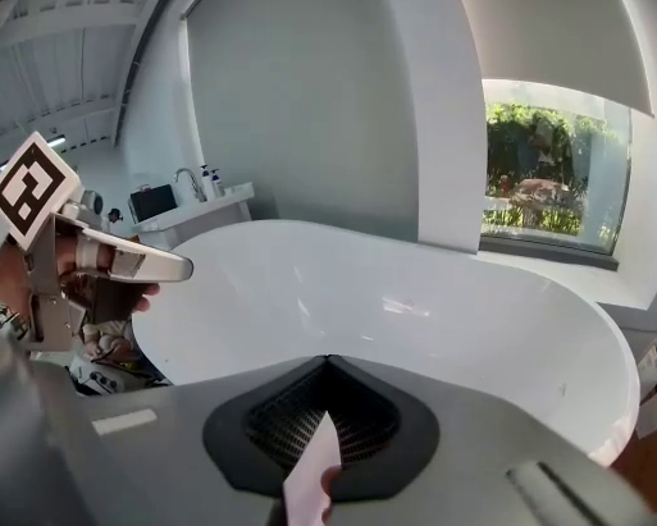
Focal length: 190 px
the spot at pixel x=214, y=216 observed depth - 32.8 inches
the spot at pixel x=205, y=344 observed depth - 22.6 inches
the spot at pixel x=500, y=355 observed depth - 18.3 inches
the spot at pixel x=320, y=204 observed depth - 37.3 inches
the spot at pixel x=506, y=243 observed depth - 26.4 inches
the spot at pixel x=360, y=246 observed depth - 28.2 inches
